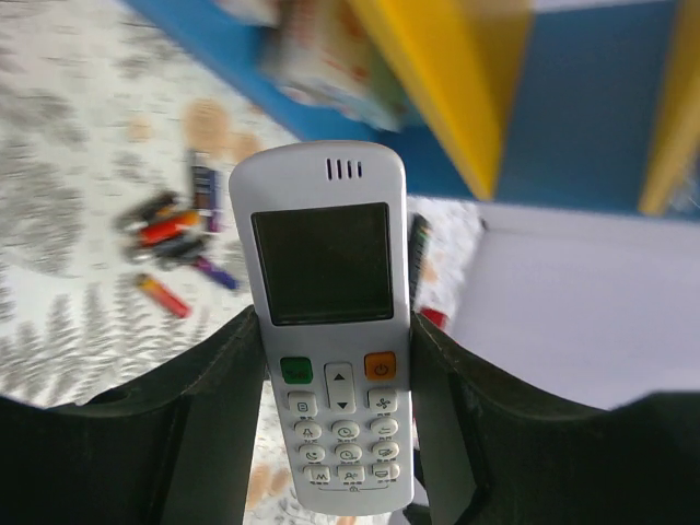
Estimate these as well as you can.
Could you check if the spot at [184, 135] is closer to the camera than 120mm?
no

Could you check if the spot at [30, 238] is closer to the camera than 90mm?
no

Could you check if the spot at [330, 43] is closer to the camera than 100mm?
no

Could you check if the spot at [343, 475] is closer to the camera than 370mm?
yes

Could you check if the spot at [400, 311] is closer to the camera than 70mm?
no

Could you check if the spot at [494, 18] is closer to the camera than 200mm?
no

